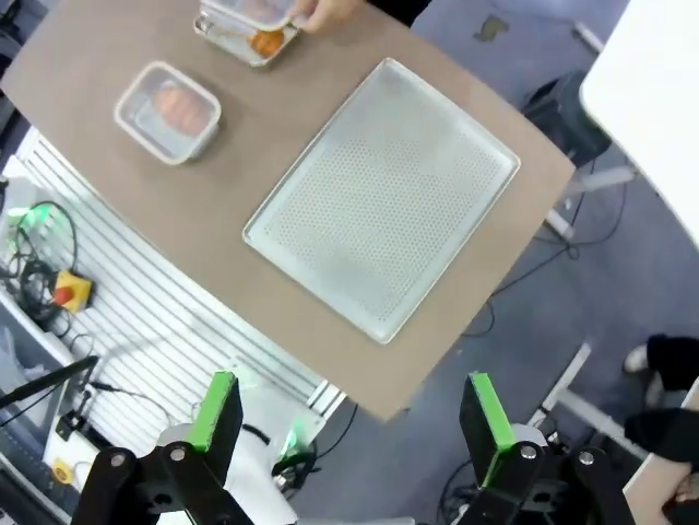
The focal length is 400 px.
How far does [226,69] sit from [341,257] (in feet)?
1.318

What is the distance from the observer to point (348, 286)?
0.656 meters

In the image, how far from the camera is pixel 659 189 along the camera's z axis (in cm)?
66.4

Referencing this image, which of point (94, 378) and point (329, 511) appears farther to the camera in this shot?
point (329, 511)

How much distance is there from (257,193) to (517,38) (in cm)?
159.9

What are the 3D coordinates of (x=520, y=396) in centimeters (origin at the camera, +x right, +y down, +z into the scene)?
(75.7, 56.0, 160.1)

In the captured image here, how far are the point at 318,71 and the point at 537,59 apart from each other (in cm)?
144.0

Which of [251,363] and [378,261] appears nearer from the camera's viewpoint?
[378,261]

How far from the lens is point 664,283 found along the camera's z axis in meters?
1.584

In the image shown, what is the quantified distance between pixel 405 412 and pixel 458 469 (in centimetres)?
40.5

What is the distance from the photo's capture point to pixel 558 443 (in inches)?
61.09

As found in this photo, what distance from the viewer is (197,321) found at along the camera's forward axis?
790 millimetres

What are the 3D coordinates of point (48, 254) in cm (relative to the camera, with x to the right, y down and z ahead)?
(-73.6, -4.0, 76.8)

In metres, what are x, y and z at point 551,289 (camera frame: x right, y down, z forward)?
(0.872, 0.080, 1.579)

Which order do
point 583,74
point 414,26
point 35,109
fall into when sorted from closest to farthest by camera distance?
point 35,109 → point 583,74 → point 414,26

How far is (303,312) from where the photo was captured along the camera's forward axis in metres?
0.658

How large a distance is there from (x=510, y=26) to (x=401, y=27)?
130.7 centimetres

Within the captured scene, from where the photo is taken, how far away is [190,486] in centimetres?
8.0

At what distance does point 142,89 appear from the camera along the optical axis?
0.591m

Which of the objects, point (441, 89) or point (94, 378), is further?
point (94, 378)

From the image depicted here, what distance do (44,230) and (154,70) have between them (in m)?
0.514

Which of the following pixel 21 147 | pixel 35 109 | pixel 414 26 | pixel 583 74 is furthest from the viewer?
pixel 414 26

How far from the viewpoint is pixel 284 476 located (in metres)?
0.760
